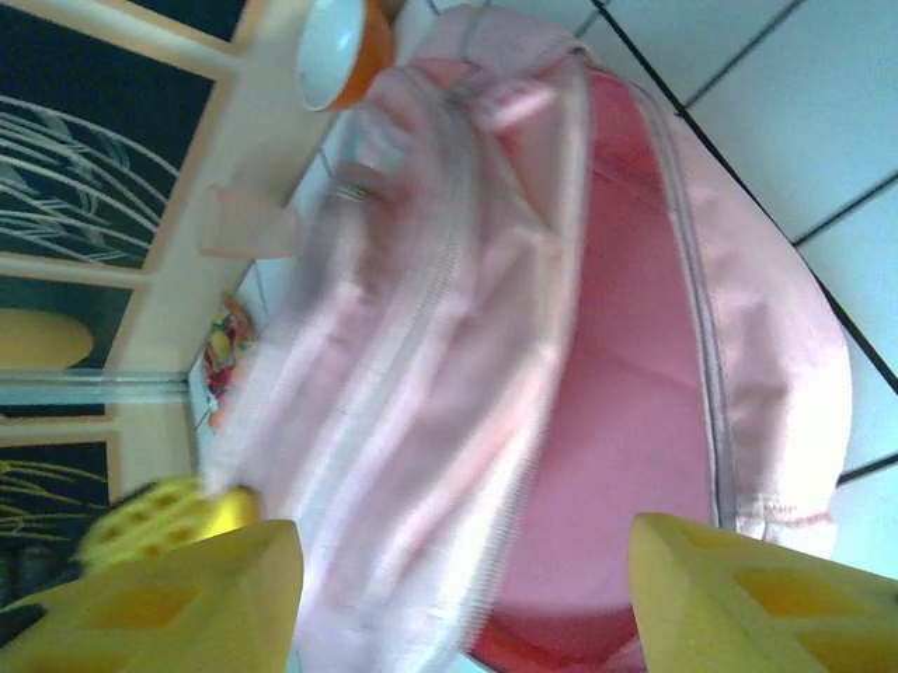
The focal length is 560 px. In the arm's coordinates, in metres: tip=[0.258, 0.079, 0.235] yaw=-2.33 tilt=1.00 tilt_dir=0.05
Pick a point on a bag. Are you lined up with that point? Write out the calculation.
Bag: pixel (385, 428)
Where the gripper would land if lowered vertically: (815, 473)
Offset right in the picture ≈ -0.089 m
Offset up in the picture ≈ 0.021 m
Picture right, in the arm's axes = (cos(yaw), sin(yaw)) = (cos(-2.33), sin(-2.33)) = (-0.688, -0.725)
Picture up, in the arm's axes = (-sin(yaw), cos(yaw)) = (0.725, -0.688)
Move = offset right × picture right + offset up × picture up = -0.089 × (-0.688, -0.725) + 0.021 × (0.725, -0.688) = (0.076, 0.050) m
Goal = tip + move = (0.258, 0.079) + (0.076, 0.050) = (0.334, 0.129) m
Distance to move = √(0.076² + 0.050²) = 0.091 m
Lined up (within 0.02 m)? 0.091 ≥ 0.02, so no
